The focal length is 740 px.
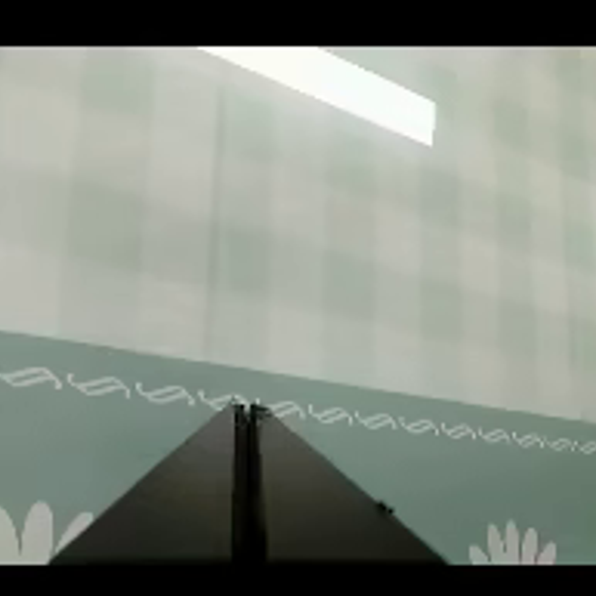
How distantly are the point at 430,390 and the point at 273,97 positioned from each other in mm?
205

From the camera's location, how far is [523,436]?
1.688 ft

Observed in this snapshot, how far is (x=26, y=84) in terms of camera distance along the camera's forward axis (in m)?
0.349

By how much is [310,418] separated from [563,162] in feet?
1.083

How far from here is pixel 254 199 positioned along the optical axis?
418 millimetres

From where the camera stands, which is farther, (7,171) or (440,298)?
(440,298)

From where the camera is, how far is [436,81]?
0.529m

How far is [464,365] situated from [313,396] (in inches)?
5.03

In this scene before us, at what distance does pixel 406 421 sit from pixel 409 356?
41 millimetres

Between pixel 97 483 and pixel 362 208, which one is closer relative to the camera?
pixel 97 483

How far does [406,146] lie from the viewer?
499 mm

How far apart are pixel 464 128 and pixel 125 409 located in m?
0.327

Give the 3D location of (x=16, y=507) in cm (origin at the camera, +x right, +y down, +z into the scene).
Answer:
(-12.0, 9.0, 31.0)

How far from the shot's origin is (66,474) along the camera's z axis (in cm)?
32.6

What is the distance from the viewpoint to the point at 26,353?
326mm

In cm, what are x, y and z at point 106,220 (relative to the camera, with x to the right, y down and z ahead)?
(-9.4, -3.8, 36.2)

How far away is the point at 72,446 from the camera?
33.0 centimetres

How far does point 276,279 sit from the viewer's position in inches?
16.40

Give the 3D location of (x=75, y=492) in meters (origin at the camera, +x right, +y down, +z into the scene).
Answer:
(-0.100, 0.087, 0.326)

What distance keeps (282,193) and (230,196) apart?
3.6 centimetres
